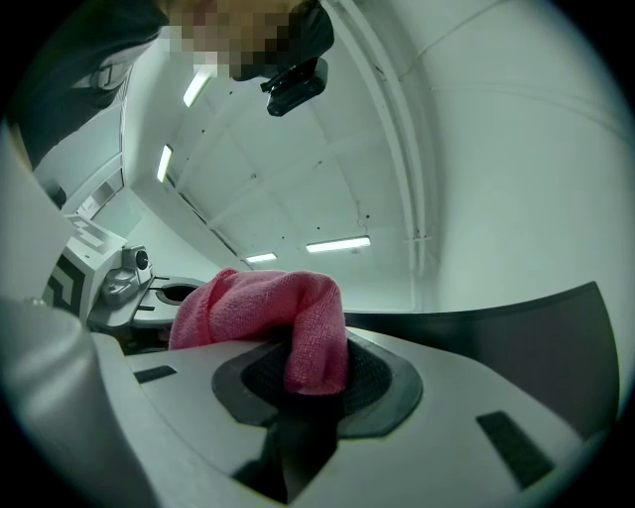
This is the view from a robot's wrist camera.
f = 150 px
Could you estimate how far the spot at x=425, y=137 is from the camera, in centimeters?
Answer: 125.1cm.
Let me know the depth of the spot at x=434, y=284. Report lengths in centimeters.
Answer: 239.3cm.
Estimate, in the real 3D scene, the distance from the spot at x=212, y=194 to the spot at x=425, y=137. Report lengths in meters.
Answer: 4.227m.
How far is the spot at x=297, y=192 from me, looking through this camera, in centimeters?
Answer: 252.2cm.
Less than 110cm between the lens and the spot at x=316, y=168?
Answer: No.
